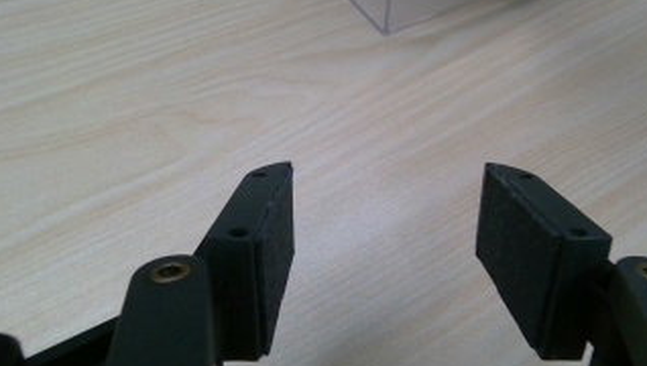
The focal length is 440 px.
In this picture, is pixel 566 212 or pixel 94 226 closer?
pixel 566 212

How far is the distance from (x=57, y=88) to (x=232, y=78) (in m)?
0.073

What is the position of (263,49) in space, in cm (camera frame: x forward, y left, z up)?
(20.7, 2.7, 6.1)

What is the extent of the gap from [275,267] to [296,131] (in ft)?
0.317

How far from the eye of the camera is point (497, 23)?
21.4cm

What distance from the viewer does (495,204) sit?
0.097 meters

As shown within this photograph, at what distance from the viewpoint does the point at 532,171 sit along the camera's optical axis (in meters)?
0.165

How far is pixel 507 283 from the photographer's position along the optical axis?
0.092m

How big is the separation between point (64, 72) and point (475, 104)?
178mm

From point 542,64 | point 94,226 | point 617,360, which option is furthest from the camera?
point 542,64

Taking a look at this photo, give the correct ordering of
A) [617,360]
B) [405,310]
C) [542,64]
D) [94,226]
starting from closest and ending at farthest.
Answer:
[617,360], [405,310], [94,226], [542,64]

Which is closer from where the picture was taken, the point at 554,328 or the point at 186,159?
the point at 554,328

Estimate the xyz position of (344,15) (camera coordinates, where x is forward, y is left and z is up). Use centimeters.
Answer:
(22.0, -1.1, 8.2)

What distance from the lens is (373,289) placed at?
0.140 metres

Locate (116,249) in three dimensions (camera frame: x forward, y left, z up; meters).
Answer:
(0.152, 0.069, -0.022)

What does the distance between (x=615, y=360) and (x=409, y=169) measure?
0.107 m

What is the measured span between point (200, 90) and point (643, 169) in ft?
0.600

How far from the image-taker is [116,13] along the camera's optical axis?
22.4cm

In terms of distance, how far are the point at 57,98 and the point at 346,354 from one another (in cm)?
15.8

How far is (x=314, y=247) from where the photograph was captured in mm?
150

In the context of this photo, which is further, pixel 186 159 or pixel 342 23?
pixel 342 23

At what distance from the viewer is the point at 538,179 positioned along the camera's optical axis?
9.4cm

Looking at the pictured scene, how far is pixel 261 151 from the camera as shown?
174 mm
